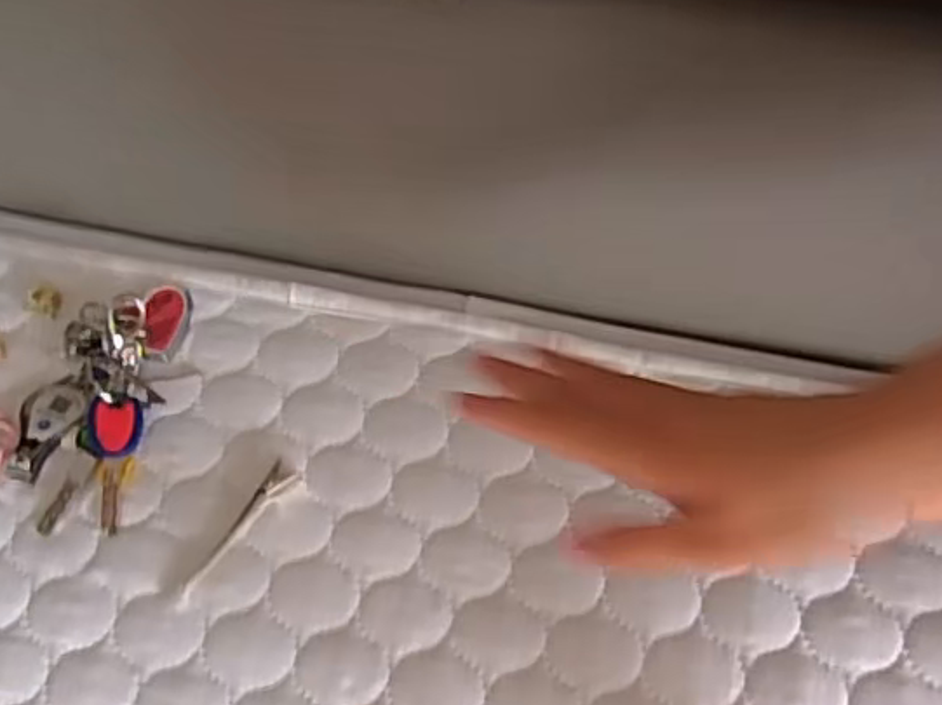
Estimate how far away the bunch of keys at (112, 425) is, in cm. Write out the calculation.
Edges: (168, 285), (43, 535)
Physical span: about 14.4 cm
Apparent span = sqrt((168 - 43)^2 + (535 - 285)^2) = 280 px
Focal length: about 970 px
Distance from the camera = focal length * physical span / apparent span = 970 * 14.4 / 280 = 49.9 cm
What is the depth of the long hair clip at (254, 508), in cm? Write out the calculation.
Edges: (301, 472), (176, 600)
Physical span: about 8.7 cm
Apparent span = sqrt((301 - 176)^2 + (600 - 472)^2) = 179 px
Distance from the camera = focal length * physical span / apparent span = 970 * 8.7 / 179 = 47.1 cm
